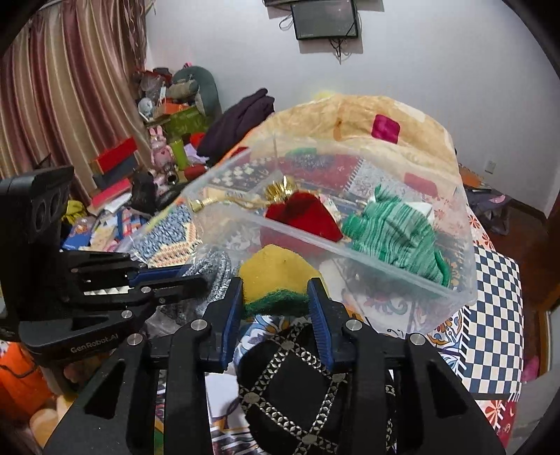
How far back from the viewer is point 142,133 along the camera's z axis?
145.4cm

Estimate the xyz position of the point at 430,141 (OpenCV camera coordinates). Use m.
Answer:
(0.483, -0.280, 0.494)

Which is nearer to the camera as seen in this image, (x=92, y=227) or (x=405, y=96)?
(x=92, y=227)

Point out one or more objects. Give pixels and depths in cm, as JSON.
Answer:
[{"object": "yellow-and-green sponge", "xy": [276, 276], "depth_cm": 10.5}]

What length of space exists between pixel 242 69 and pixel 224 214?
1673mm

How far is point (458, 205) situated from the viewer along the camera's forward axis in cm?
16.5

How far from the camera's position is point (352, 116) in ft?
1.850

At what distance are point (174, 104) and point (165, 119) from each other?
0.516 feet

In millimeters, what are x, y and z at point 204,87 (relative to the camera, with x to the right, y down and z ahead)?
(-555, -1155, 1388)

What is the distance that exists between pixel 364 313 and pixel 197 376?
0.501 ft

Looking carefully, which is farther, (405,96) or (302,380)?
(405,96)

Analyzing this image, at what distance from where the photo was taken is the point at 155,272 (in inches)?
5.73

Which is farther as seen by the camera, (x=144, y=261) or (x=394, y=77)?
(x=394, y=77)

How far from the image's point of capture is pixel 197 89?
4.541 feet

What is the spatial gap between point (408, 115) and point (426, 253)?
2.016 ft

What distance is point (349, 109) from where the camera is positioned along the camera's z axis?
0.570 m

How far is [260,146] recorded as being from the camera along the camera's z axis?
0.265 metres

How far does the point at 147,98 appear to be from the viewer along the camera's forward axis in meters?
1.467
